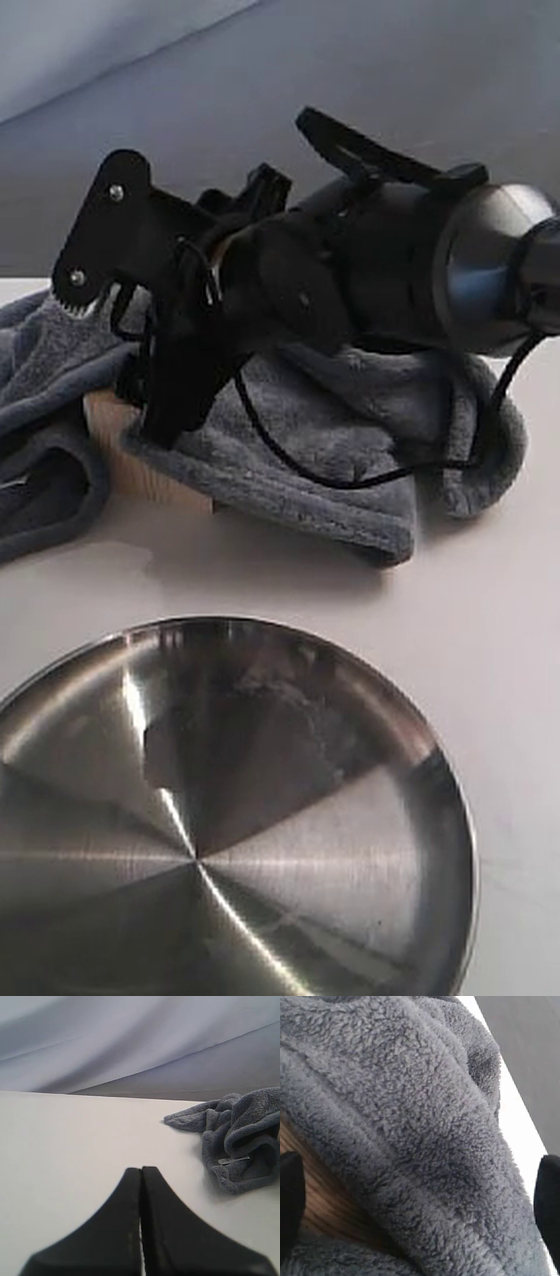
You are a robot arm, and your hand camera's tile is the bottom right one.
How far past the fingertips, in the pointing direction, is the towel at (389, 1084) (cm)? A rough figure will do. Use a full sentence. Only counting the approach direction, the towel at (389, 1084) is forward of the fingertip plane by 3 cm.
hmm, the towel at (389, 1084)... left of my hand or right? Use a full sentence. The lateral correction needed for the towel at (389, 1084) is to the left.
